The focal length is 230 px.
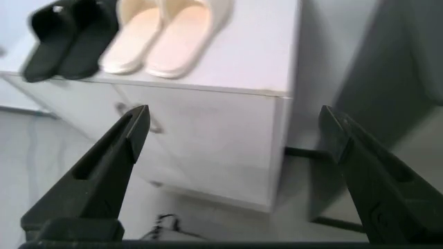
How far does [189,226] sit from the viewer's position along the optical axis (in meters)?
0.865

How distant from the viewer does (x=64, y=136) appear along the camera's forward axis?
3.613 ft

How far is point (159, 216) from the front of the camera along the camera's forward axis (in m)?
0.896

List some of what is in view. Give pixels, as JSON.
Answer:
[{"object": "cream slippers", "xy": [163, 38]}]

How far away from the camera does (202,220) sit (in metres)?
0.867

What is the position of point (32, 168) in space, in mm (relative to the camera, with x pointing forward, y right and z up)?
(1072, -893, -211)

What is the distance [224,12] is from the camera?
1.268 ft

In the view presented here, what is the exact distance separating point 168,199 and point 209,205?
17.1 cm

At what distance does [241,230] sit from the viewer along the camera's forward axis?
833mm

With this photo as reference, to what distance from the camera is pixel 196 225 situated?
0.864 m

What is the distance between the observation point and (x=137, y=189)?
950mm

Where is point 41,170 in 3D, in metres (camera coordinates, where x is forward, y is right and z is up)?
(1.061, -0.845, -0.216)
